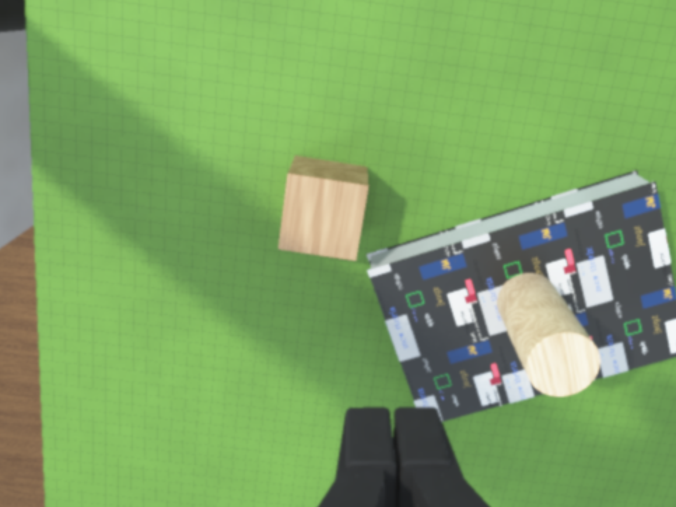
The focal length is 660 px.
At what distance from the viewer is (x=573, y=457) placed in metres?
0.503

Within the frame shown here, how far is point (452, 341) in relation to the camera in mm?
437

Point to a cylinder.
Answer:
(547, 336)

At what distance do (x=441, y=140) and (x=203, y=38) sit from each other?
6.27 inches

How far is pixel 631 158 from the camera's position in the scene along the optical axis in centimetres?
41.9

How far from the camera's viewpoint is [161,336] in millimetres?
474

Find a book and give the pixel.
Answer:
[549,240]

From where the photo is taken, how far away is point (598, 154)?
418mm

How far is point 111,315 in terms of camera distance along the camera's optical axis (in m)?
0.469

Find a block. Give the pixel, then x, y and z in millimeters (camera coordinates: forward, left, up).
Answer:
[324, 207], at (387, 8, 27)

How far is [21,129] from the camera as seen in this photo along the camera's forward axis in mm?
1085

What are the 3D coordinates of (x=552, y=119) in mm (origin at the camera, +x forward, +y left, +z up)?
(411, -135, 84)

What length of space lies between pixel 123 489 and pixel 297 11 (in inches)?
15.06

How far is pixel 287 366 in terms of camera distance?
1.575 ft

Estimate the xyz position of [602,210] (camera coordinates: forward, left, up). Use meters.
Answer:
(0.401, -0.163, 0.026)
